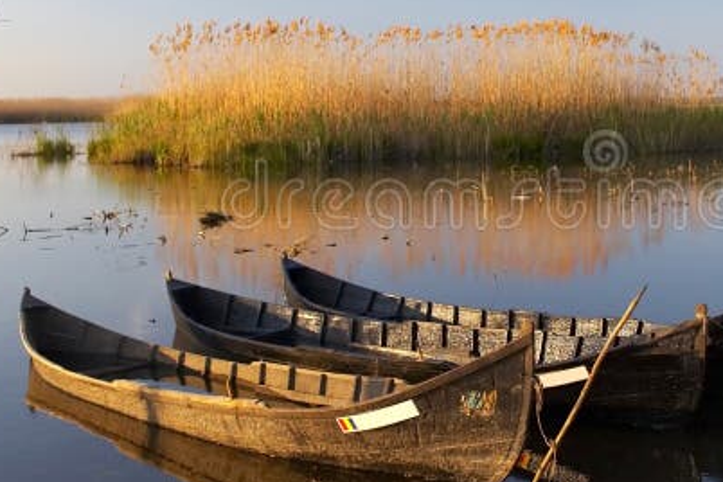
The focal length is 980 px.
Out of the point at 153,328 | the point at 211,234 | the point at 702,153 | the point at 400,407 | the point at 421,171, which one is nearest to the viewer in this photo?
the point at 400,407

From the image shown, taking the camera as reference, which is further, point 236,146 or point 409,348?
point 236,146

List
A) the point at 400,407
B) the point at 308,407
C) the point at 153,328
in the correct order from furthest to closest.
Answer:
the point at 153,328
the point at 308,407
the point at 400,407

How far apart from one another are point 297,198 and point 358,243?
531 cm

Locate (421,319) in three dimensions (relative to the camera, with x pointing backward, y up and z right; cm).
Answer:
(-920, -72, 57)

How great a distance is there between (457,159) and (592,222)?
999 centimetres

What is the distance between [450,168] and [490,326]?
16.4m

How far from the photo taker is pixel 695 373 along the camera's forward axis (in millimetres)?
6318

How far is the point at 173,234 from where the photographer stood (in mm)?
15821

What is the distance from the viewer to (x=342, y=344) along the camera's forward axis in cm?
859

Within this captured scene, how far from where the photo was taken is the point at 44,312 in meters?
9.17

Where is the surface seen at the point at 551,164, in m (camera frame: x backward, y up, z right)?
(-25.21, 1.99, 4.93)

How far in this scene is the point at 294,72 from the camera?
25007 millimetres

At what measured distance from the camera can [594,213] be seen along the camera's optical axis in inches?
663

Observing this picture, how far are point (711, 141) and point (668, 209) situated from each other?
12.4m

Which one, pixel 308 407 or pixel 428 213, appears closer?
pixel 308 407

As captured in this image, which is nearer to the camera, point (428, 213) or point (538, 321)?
point (538, 321)

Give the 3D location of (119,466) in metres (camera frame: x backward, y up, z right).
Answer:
(-6.77, -1.45, -1.54)

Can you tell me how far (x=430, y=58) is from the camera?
25516 millimetres

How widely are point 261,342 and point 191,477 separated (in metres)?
2.13

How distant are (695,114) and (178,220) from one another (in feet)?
55.0

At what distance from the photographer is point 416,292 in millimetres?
11468

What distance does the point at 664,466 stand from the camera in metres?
6.07
